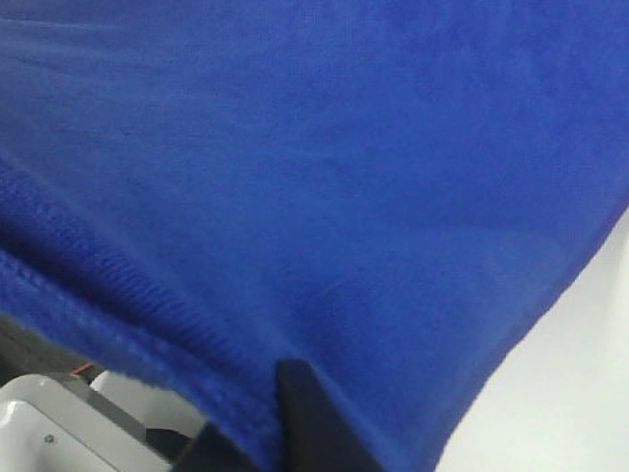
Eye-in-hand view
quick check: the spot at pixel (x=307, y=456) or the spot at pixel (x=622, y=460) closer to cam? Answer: spot at pixel (x=307, y=456)
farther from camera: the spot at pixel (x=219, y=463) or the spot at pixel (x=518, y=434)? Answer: spot at pixel (x=518, y=434)
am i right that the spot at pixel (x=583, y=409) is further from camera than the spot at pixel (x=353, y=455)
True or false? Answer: True.
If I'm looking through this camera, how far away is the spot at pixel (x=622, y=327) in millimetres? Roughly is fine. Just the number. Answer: 375
